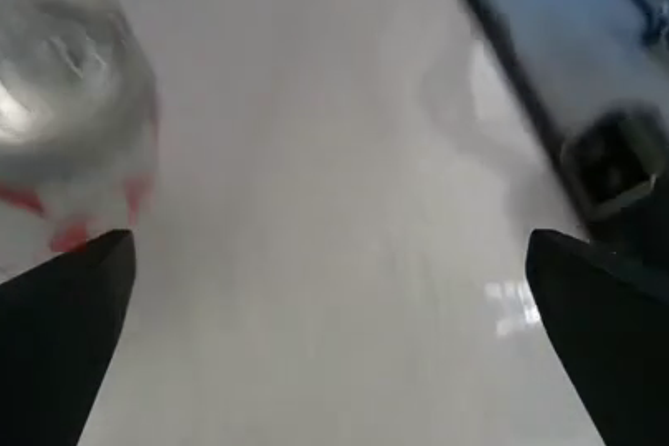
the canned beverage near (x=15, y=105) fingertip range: 0.077 meters.
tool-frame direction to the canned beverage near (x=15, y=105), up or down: Up.
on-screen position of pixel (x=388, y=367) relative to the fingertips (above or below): Below.
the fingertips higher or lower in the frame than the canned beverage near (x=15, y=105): Lower.
